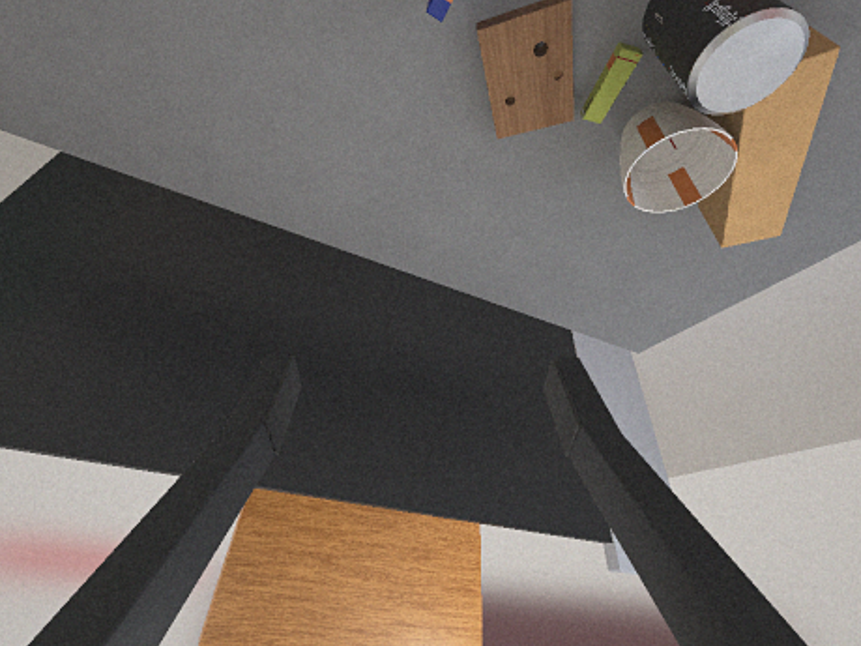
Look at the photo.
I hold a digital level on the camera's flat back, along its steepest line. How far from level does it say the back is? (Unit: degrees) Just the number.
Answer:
57
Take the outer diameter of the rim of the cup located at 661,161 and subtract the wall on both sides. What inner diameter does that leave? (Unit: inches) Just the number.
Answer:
3.6
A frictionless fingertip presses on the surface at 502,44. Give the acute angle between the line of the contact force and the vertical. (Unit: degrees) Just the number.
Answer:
0
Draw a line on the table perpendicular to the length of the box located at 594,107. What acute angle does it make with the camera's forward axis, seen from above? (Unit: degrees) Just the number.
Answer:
77
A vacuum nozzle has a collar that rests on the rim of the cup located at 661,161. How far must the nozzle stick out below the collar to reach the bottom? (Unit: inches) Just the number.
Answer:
2.8
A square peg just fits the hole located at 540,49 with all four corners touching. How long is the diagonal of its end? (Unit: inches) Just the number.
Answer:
0.5
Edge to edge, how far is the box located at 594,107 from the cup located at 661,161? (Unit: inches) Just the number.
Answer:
1.1
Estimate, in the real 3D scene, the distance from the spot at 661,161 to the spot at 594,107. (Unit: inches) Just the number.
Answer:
4.4
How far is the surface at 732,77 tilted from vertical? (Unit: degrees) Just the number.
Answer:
90
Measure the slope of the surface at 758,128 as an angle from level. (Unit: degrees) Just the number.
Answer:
0
